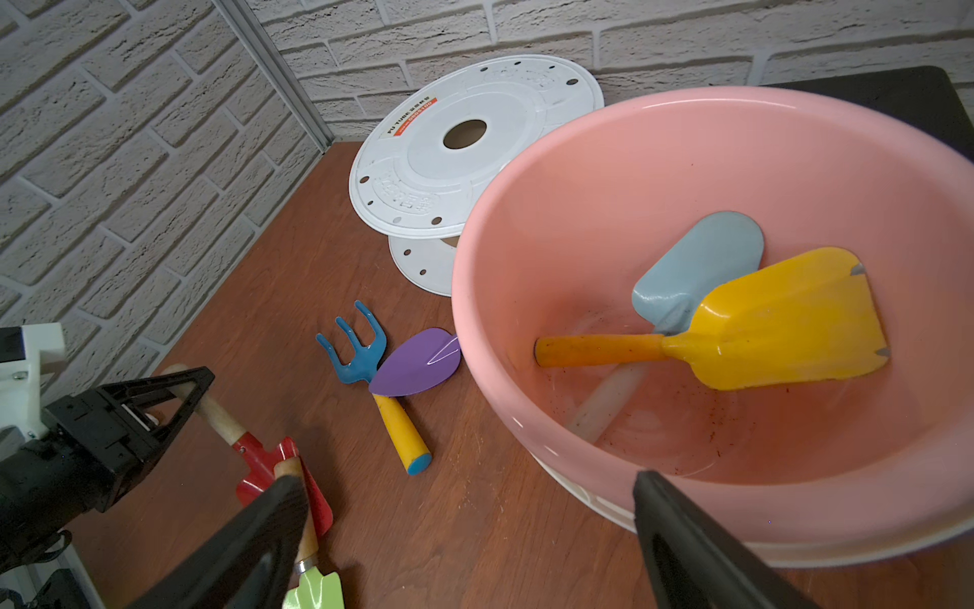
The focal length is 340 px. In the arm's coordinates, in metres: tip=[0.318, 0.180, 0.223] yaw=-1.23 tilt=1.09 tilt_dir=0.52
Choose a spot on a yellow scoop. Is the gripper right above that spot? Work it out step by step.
Yellow scoop: pixel (780, 322)
Spot straight below the gripper: (563, 528)
Error right in the picture ≈ 0.141 m
Error up in the picture ≈ 0.084 m
Picture right, in the arm's axes = (cos(yaw), sin(yaw)) = (cos(-1.23), sin(-1.23)) = (0.334, -0.942)
Picture up, in the arm's axes = (-sin(yaw), cos(yaw)) = (0.942, 0.334)
Move = error right × picture right + error up × picture up = 0.141 × (0.334, -0.942) + 0.084 × (0.942, 0.334) = (0.126, -0.105) m
New position = tip + move = (0.318, 0.180) + (0.126, -0.105) = (0.444, 0.075) m
Length of the move = √(0.126² + (-0.105)²) = 0.164 m
Lined up (within 0.02 m)? 0.164 ≥ 0.02, so no
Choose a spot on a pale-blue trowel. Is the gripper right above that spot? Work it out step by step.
Pale-blue trowel: pixel (695, 268)
Spot straight below the gripper: (563, 528)
Error right in the picture ≈ 0.123 m
Error up in the picture ≈ 0.143 m
Picture right, in the arm's axes = (cos(yaw), sin(yaw)) = (cos(-1.23), sin(-1.23)) = (0.334, -0.942)
Picture up, in the arm's axes = (-sin(yaw), cos(yaw)) = (0.942, 0.334)
Move = error right × picture right + error up × picture up = 0.123 × (0.334, -0.942) + 0.143 × (0.942, 0.334) = (0.176, -0.068) m
New position = tip + move = (0.318, 0.180) + (0.176, -0.068) = (0.494, 0.112) m
Length of the move = √(0.176² + (-0.068)²) = 0.189 m
Lined up (within 0.02 m)? 0.189 ≥ 0.02, so no
